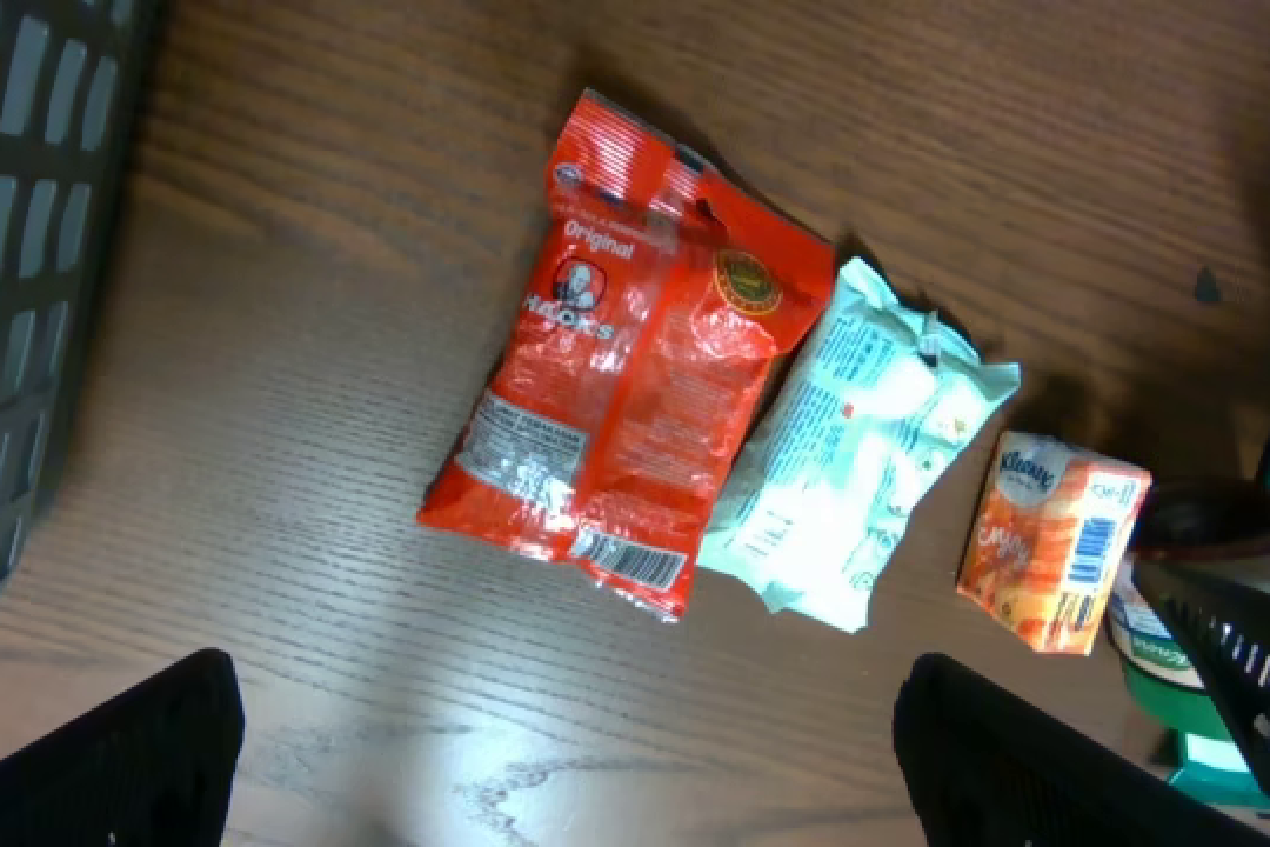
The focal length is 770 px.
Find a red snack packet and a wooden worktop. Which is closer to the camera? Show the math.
Red snack packet: pixel (626, 354), depth: about 26.5 cm
Wooden worktop: pixel (276, 659), depth: about 31.6 cm
Compare the depths: 26.5 < 31.6
Answer: red snack packet
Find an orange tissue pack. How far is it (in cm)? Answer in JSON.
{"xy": [1050, 547], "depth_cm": 27.8}
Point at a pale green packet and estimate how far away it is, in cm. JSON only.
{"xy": [854, 459], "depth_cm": 28.6}
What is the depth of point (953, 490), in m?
0.323
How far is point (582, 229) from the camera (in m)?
0.254
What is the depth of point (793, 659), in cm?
33.5
